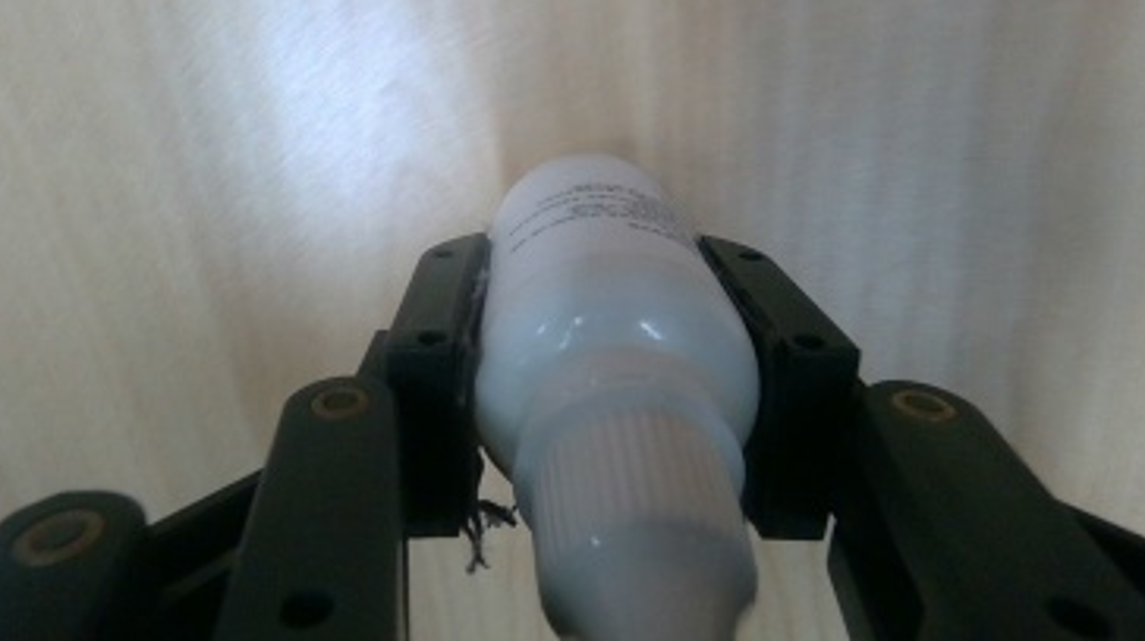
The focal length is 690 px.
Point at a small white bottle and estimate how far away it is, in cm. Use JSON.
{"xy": [618, 378], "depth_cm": 6.9}
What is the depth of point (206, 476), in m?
0.154
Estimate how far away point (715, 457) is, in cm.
6.5
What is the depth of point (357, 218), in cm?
12.9
